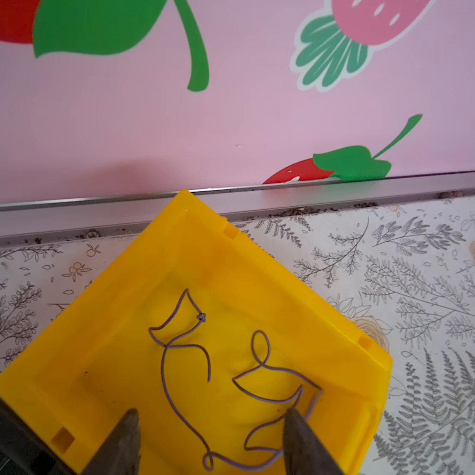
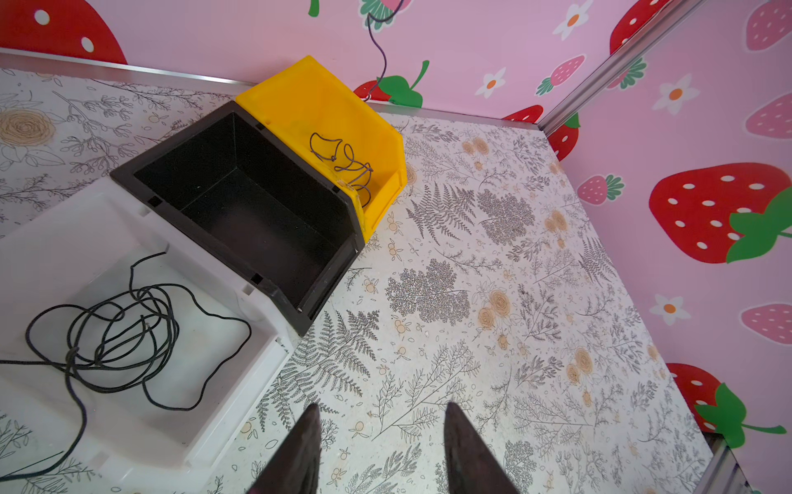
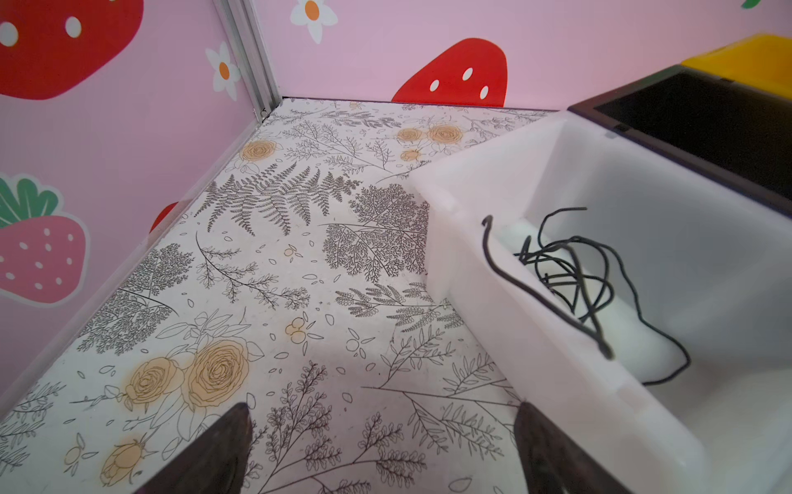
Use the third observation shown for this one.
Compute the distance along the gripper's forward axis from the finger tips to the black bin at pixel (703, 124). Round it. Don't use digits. Sixteen centimetres.
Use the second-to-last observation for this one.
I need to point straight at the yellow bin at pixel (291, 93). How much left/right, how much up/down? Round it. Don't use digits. Left: ten centimetres; up: ten centimetres.
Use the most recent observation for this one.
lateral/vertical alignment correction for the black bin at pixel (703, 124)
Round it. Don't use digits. Right: twenty-four centimetres; up: eight centimetres.
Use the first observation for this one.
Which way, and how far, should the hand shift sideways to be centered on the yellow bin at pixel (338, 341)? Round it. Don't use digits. Right: seven centimetres.
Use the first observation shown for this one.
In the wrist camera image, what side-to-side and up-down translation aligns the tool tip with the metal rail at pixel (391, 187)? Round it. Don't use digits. Right: twenty centimetres; up: one centimetre.
